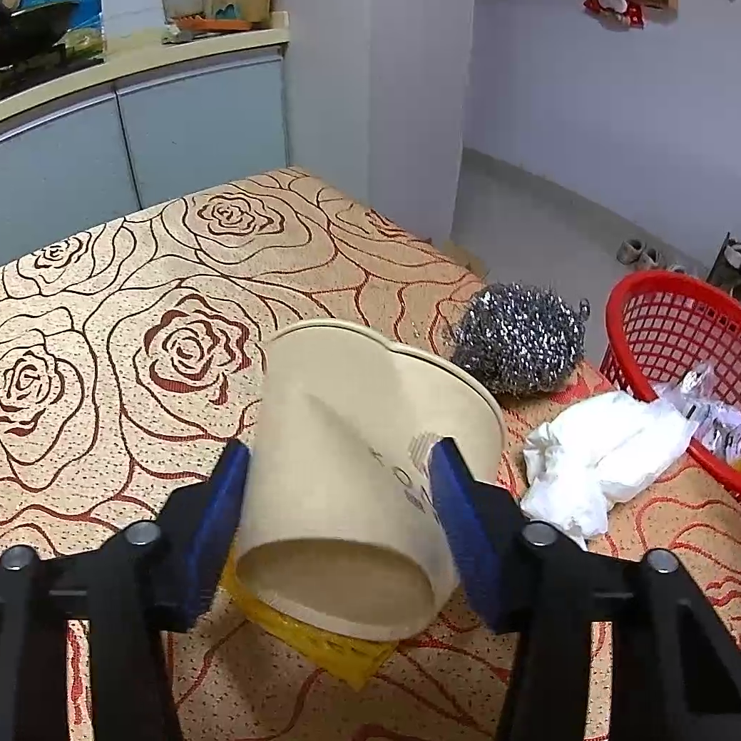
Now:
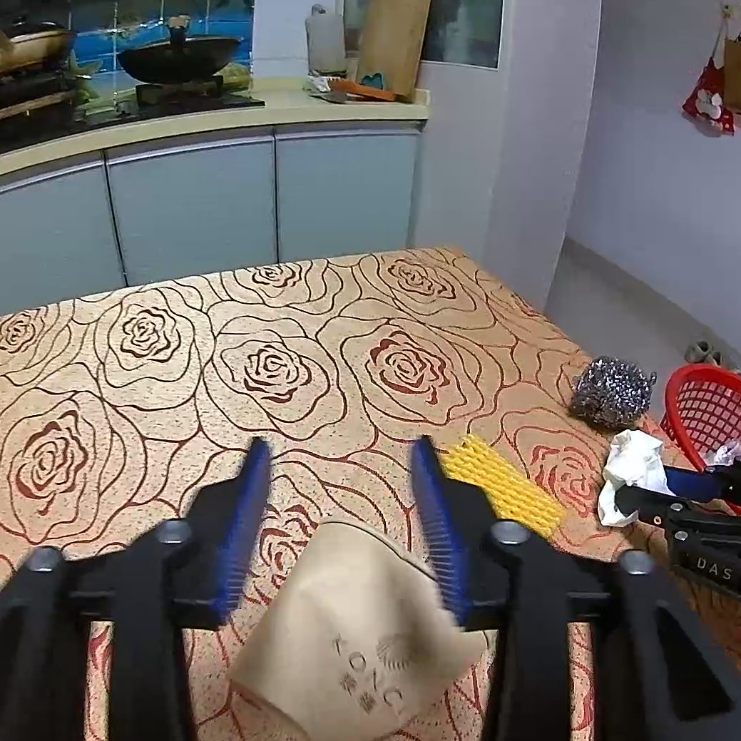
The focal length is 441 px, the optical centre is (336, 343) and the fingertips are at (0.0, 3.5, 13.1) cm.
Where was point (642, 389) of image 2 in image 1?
[567, 330]
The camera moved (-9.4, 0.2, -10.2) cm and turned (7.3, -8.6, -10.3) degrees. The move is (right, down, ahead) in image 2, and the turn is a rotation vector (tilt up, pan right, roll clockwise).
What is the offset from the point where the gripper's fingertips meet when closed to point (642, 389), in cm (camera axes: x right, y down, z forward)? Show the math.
Same point in image 1: (567, 330)
Lens distortion: too large to triangulate
Depth by eye ≈ 25.1 cm
Right of the camera ≈ 21.3 cm
Down from the camera ≈ 3.2 cm
From the fingertips = (right, down, depth) − fingertips = (21.3, 3.2, 25.1) − (0.0, 3.5, 13.1) = (21.3, -0.3, 12.0) cm
Is that point where the fingertips would close? no
